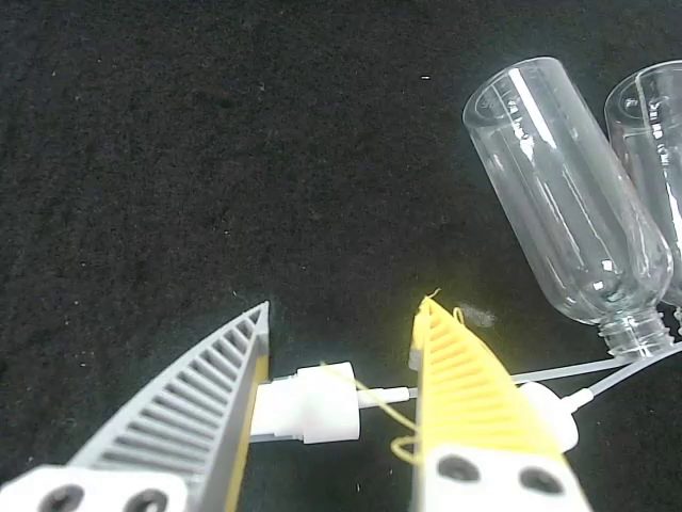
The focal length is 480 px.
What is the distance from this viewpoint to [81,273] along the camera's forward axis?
16.5cm

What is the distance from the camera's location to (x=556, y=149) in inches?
6.53

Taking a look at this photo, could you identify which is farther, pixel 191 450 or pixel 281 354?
pixel 281 354

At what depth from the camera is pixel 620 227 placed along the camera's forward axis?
0.517ft

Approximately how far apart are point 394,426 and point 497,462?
85 millimetres

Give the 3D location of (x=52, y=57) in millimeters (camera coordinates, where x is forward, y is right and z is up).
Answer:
(196, -111, 77)

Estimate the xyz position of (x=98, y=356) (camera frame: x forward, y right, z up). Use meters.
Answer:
(0.156, -0.074, -0.035)

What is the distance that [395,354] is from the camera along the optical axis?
0.552 feet

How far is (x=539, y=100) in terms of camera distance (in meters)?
0.17

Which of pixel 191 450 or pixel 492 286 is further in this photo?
pixel 492 286

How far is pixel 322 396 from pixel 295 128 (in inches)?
4.27

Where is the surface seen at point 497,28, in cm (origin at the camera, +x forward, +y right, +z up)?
(23.6, 8.2, 10.7)

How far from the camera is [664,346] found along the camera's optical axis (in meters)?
0.17

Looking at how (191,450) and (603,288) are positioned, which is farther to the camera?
(603,288)

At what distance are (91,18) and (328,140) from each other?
0.11 m

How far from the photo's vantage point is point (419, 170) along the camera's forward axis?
19.9 cm

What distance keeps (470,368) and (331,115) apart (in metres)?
0.13

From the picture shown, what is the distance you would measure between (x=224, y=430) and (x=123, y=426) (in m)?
0.02

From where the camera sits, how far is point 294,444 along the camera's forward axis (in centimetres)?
15.3

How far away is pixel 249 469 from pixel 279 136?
0.12 metres

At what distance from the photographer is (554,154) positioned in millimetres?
166
